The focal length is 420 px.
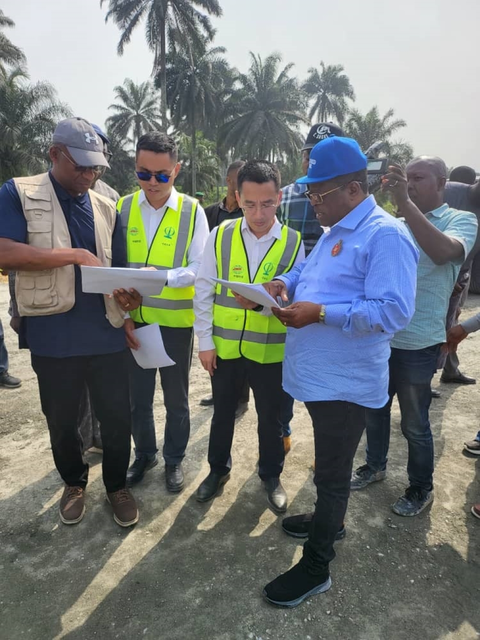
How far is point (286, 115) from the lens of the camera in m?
39.2

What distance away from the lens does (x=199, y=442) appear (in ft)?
12.0

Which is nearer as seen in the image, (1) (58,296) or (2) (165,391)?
(1) (58,296)

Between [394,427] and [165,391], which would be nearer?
[165,391]

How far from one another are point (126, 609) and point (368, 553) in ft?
4.40

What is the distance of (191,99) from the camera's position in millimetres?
34219

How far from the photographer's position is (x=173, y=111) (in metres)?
35.2

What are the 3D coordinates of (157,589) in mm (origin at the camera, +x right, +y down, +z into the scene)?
(-422, 1373, 2146)

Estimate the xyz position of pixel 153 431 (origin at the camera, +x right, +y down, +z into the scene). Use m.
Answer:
(-0.65, 0.84, 3.17)

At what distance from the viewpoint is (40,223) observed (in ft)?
7.16

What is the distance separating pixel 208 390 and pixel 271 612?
2779 millimetres

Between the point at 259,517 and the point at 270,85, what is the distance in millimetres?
42825

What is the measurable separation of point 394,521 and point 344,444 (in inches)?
44.0

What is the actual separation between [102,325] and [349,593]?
6.36 feet

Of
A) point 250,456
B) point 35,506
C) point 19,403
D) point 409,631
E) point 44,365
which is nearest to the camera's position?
point 409,631

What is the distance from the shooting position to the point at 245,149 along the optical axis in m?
38.1

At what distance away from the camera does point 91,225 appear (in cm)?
241

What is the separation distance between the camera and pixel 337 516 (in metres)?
2.04

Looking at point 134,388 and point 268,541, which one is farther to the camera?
point 134,388

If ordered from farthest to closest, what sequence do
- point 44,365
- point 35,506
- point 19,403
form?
point 19,403
point 35,506
point 44,365

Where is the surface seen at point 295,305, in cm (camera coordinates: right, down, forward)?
(25, -7, 190)

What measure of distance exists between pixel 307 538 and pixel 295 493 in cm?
45

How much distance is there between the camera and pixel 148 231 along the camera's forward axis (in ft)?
9.18
